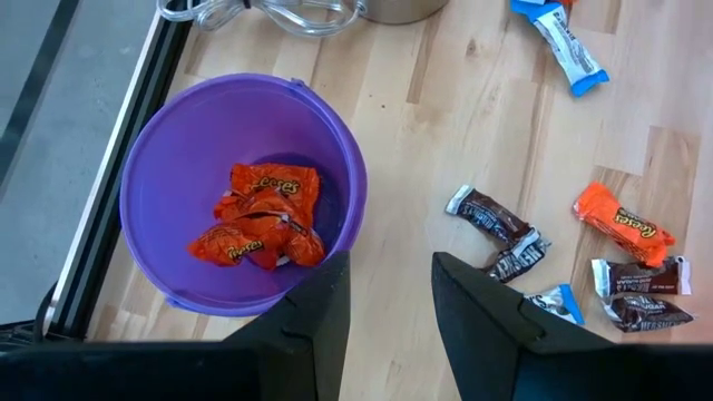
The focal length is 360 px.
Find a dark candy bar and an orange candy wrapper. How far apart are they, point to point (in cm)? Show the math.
Dark candy bar: pixel (640, 313), depth ≈ 28.3 cm
Orange candy wrapper: pixel (635, 233), depth ≈ 28.9 cm
Gap in the image plane ≈ 6.3 cm
Depth gap = 28.9 − 28.3 = 0.6 cm
Straight-line distance = √(gap in the image plane² + depth gap²) = √(6.3² + 0.6²) = 6.3 cm
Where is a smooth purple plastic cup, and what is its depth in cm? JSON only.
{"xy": [251, 118], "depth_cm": 27.1}
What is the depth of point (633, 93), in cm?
32.6
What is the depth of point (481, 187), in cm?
32.2
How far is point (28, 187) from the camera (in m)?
1.251
